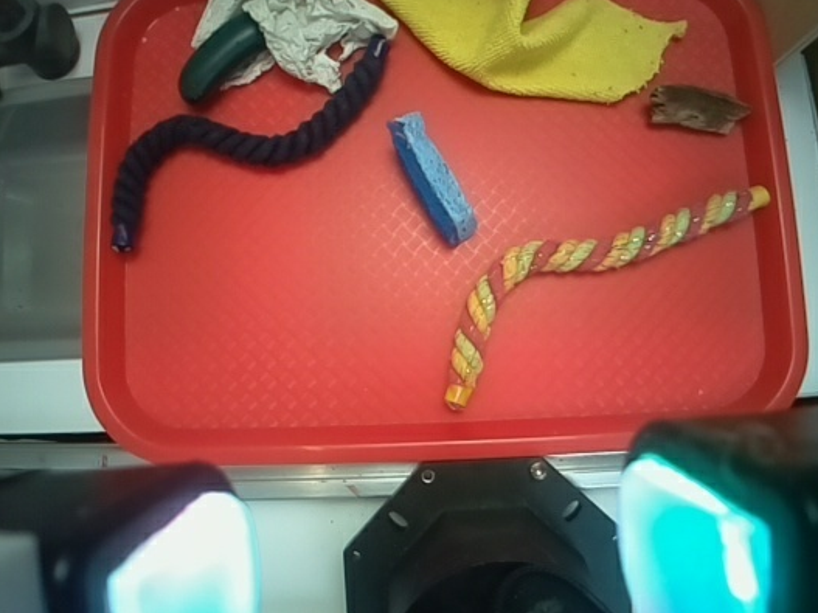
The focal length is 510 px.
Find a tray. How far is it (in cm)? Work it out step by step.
Location: (283, 373)
Endpoints: (86, 223), (789, 187)
Size in the image = √((789 - 86)² + (223 - 187)²) = 704 px
Physical size ≈ 41.3 cm
Depth = focal length · physical size / size in the image = 510 · 41.3 / 704 = 29.9 cm
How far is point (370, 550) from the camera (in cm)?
26.8
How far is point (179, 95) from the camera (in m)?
0.305
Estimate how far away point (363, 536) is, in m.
0.269
